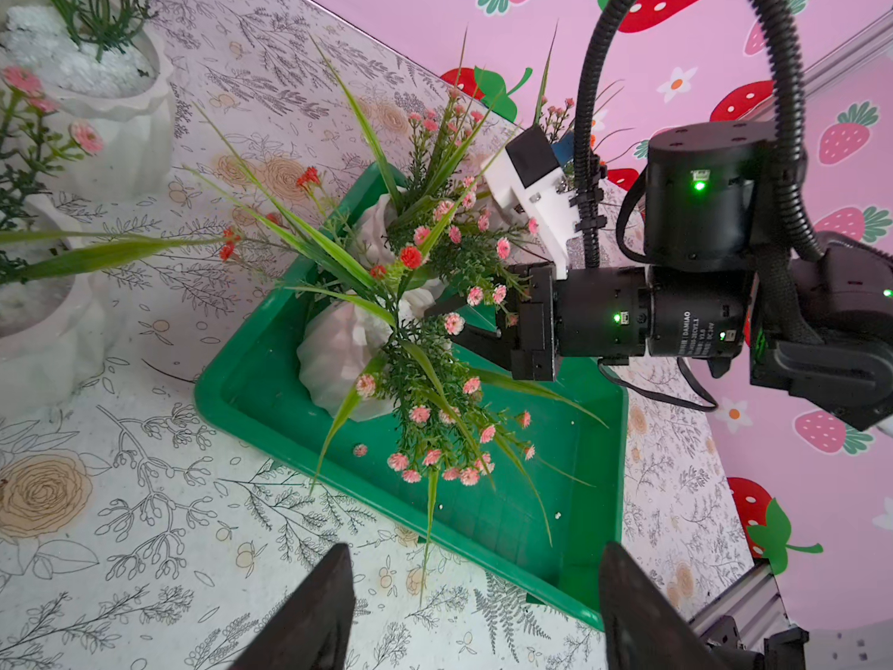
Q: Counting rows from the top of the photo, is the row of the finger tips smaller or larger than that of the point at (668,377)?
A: larger
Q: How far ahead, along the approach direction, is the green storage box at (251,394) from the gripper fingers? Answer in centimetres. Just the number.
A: 16.9
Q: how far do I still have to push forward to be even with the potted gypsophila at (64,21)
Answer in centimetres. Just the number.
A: 20.7
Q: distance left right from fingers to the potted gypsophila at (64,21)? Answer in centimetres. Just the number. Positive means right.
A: -23.0
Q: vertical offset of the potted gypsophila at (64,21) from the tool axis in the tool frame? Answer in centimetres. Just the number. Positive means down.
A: -13.1
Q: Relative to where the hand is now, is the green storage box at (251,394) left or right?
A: left
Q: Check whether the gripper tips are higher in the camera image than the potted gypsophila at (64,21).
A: no
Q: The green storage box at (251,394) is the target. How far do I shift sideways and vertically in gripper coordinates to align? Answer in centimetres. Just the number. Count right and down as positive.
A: -16.1, 7.6
